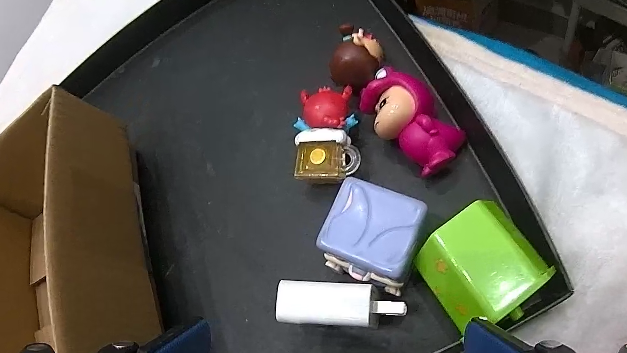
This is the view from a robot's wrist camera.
The breadth of the lilac suitcase toy located at x=370, y=231 is about 0.045 m.
Between the black tray located at x=204, y=79 and the cardboard box located at x=46, y=243, the lens is nearest to the cardboard box.
